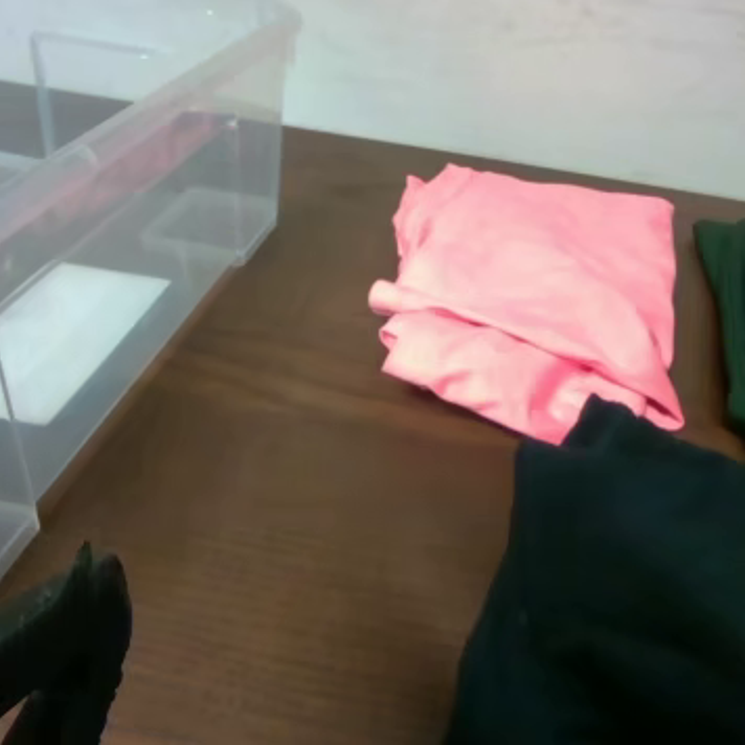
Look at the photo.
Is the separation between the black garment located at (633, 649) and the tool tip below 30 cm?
yes
